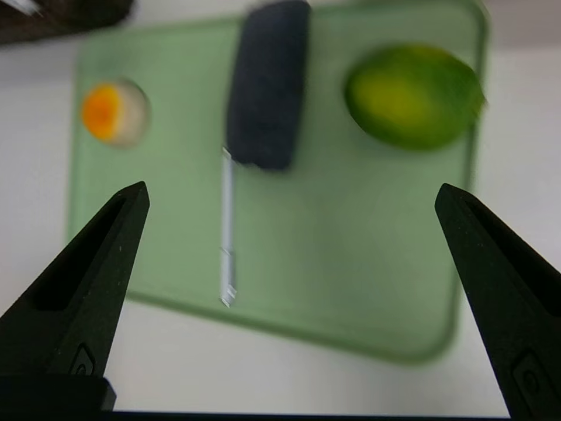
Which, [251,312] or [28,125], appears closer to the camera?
[251,312]

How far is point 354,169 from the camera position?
30.6 cm

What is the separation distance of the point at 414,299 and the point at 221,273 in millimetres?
159

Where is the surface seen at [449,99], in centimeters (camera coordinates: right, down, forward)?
(9.7, -6.4, 22.5)

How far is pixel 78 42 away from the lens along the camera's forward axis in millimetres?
415

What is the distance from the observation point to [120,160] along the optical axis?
0.38 metres

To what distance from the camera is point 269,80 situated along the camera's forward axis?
0.898 ft

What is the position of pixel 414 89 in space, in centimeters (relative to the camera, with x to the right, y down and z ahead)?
(7.7, -7.0, 22.6)

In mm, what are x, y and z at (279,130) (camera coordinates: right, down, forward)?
(-1, -58, 278)

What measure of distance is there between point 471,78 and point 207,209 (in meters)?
0.23

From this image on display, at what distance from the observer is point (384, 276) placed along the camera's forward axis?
29.5 centimetres

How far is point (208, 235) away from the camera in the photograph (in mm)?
342

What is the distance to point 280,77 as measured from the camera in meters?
0.28

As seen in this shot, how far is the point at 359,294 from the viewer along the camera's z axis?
0.983 ft

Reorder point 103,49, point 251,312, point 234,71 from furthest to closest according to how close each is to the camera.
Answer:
point 103,49 → point 251,312 → point 234,71

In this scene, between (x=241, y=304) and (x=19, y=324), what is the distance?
26.6 cm

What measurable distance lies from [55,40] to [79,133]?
0.12m

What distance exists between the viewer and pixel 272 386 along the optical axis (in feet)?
1.06

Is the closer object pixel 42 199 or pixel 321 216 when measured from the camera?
pixel 321 216

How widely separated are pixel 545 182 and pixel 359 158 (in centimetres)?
12.6

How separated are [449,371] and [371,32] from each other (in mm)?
265

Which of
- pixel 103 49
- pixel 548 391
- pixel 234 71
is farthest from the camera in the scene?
pixel 103 49
